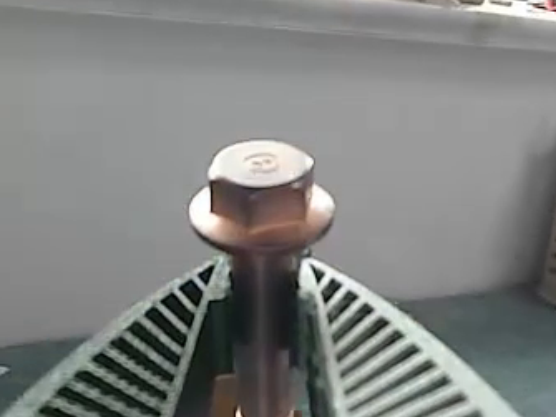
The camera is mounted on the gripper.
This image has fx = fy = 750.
Measured in 3D, the distance from the spot at pixel <447, 42> to the spot at pixel <141, 30> is 9.2 in.
Depth-wise, of the spot at pixel <58, 414> and the copper-coloured hex-headed metal bolt seen at <259, 260>, the nearer is the spot at pixel <58, 414>.
The straight-line distance between the copper-coloured hex-headed metal bolt seen at <259, 260> and the spot at pixel <502, 243> is 24.9 in.
Comparing how far the spot at pixel <543, 281> and the spot at pixel <102, 216> are from the camera, the farther is the spot at pixel <543, 281>.
Straight-line distance, the spot at pixel <58, 414> to the spot at pixel <543, 281>: 27.2 in.
